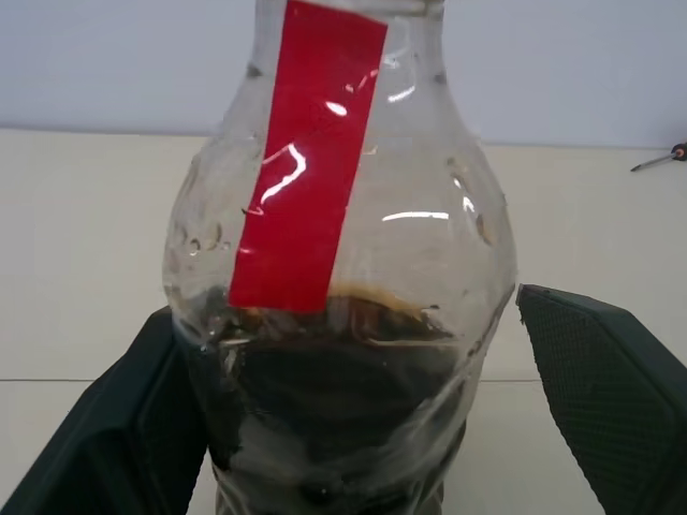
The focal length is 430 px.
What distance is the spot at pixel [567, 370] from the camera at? 0.079 m
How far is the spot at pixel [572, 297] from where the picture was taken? 0.084 m
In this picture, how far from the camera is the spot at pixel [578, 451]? 0.077 m
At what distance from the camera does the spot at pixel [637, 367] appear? 0.063 m
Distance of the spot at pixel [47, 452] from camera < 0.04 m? Nope
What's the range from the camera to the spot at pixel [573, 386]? 0.077 m
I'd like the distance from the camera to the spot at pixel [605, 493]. 0.070 m
